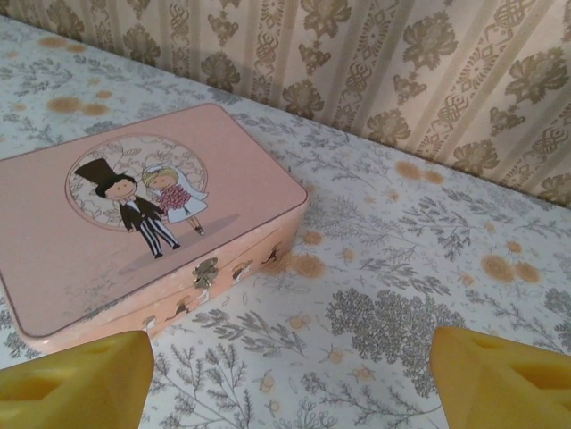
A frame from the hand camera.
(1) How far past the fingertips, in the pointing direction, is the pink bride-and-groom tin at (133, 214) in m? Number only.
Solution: 0.188
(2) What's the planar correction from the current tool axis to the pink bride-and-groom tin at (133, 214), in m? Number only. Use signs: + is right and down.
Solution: [-0.126, 0.048]
